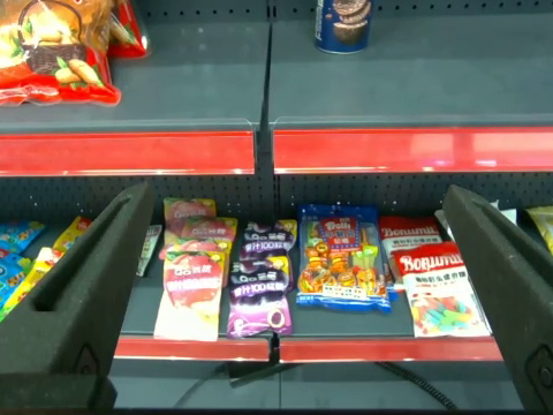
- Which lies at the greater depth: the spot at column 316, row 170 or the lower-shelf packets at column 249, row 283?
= lower-shelf packets at column 249, row 283
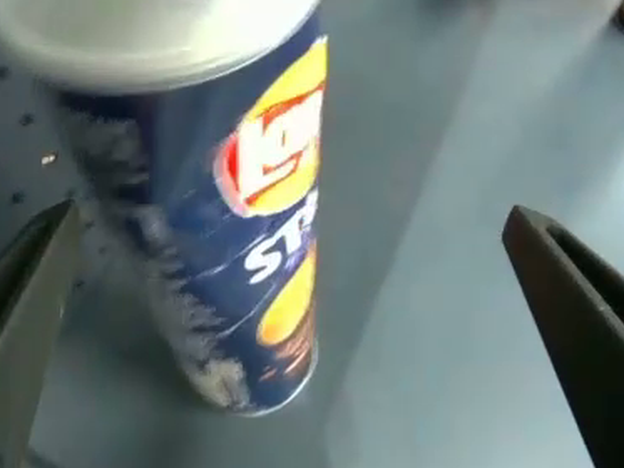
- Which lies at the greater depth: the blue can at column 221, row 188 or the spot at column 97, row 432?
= spot at column 97, row 432
